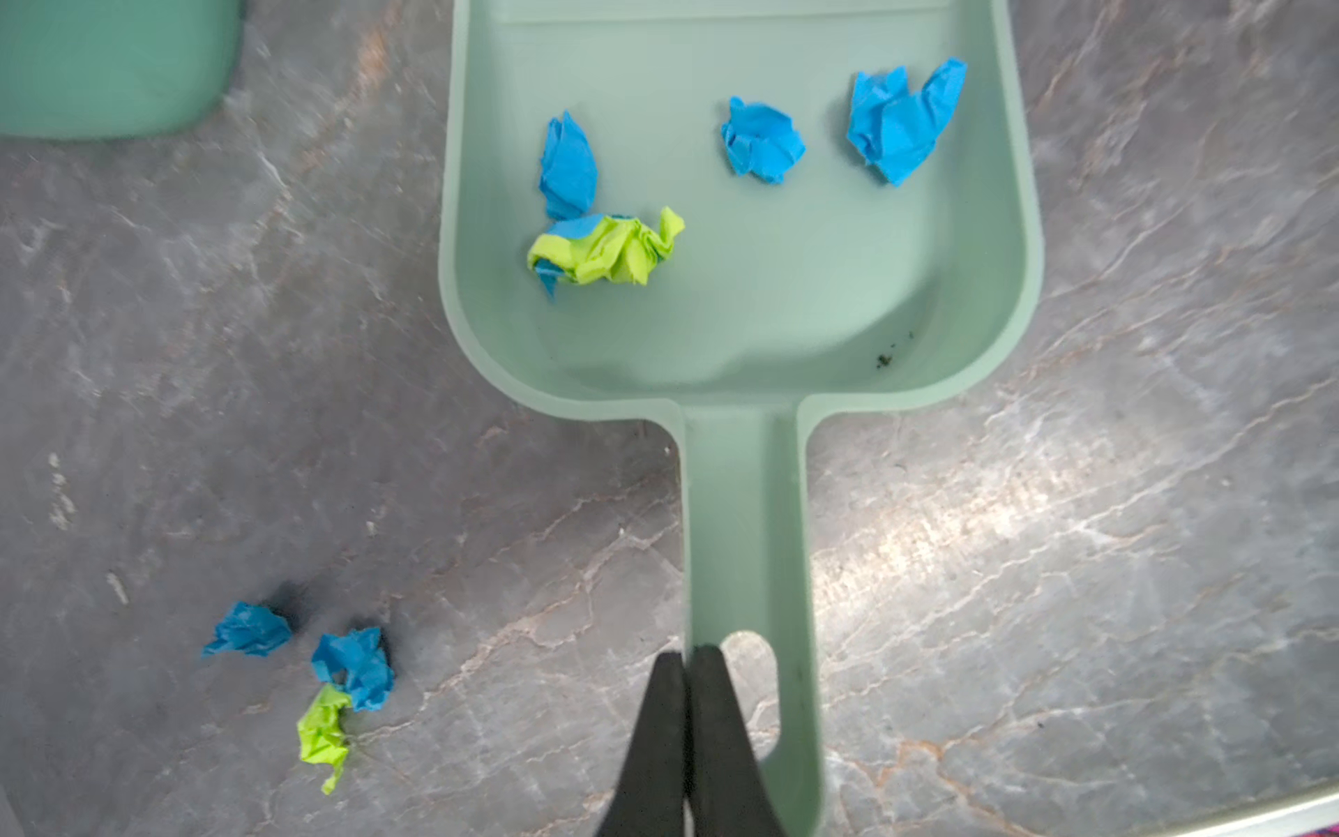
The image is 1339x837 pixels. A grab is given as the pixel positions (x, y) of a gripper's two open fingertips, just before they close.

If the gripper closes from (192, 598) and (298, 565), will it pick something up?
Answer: No

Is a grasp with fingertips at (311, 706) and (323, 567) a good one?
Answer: No

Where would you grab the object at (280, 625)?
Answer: [[255, 570], [261, 670]]

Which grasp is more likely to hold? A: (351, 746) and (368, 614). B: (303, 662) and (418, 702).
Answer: B

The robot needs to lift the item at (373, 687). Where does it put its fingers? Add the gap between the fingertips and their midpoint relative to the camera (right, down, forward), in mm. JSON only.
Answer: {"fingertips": [[282, 707], [425, 677]], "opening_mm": 82, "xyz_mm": [-143, 114, 205]}

